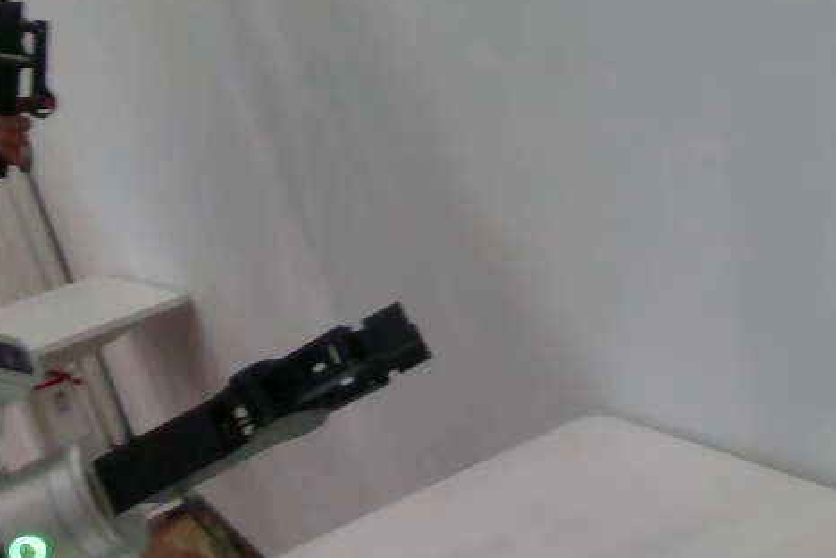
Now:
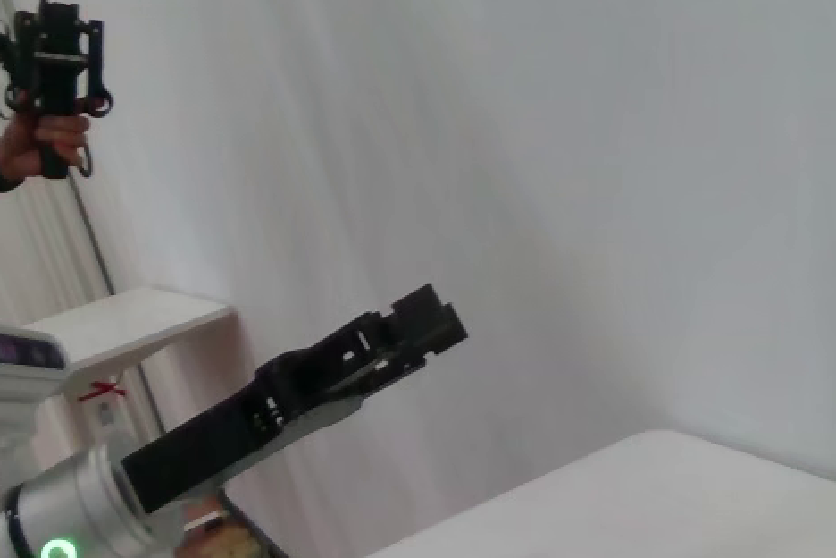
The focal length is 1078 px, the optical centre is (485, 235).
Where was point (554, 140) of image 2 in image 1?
[495, 135]
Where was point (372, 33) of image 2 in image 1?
[318, 26]
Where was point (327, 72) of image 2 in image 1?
[275, 64]
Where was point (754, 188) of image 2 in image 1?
[682, 184]
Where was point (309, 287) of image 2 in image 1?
[264, 276]
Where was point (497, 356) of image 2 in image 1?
[446, 345]
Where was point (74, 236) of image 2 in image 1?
[30, 225]
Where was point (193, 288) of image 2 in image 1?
[150, 277]
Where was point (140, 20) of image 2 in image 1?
[90, 9]
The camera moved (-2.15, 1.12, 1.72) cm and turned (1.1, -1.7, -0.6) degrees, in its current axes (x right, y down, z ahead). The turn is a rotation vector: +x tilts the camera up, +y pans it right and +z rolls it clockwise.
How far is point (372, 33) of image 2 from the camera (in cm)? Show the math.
Same point in image 1: (318, 26)
Lens distortion: small
With the camera's turn undone = (318, 26) rotated by (-1.1, 1.7, 0.6) degrees = (353, 47)
Parallax in x = 353 − 372 = -19 px
Pixels from centre = 353 − 485 = -132 px
Depth = (focal length × move right − pixels from centre × move ahead) ÷ parallax = (1078 × (-2.15) − (-132) × 1.72) ÷ (-19) = (-2317.7 − (-227.04)) ÷ (-19) = -2090.66 ÷ (-19) = 110.0 cm
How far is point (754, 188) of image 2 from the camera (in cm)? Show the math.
Same point in image 1: (682, 184)
Lens distortion: small
With the camera's turn undone = (682, 184) rotated by (-1.1, 1.7, 0.6) degrees = (716, 207)
Parallax in x = 716 − 754 = -38 px
Pixels from centre = 716 − 485 = 231 px
Depth = (focal length × move right − pixels from centre × move ahead) ÷ parallax = (1078 × (-2.15) − 231 × 1.72) ÷ (-38) = (-2317.7 − 397.32) ÷ (-38) = -2715.02 ÷ (-38) = 71.4 cm
